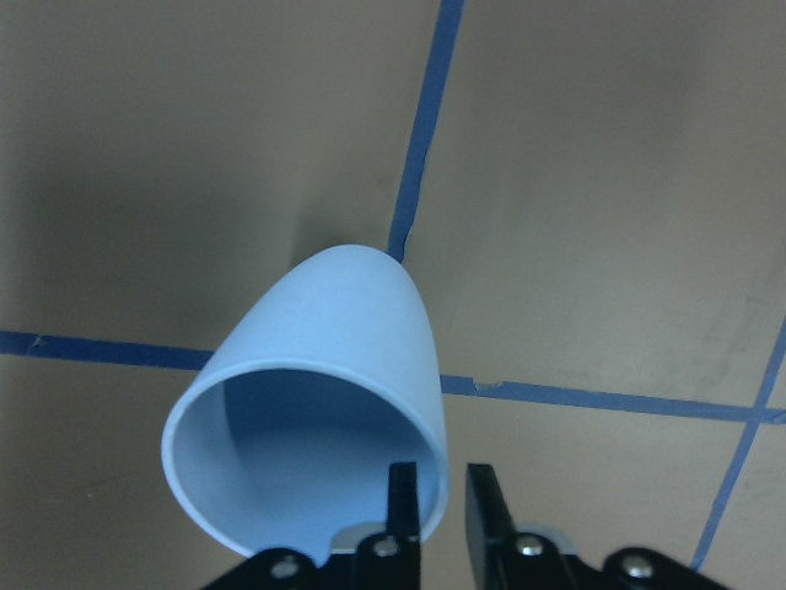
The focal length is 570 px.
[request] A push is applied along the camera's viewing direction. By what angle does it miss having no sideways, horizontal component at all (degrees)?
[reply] 21
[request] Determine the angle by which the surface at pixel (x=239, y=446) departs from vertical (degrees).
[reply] 25
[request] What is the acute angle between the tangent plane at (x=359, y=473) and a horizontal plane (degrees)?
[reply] 68
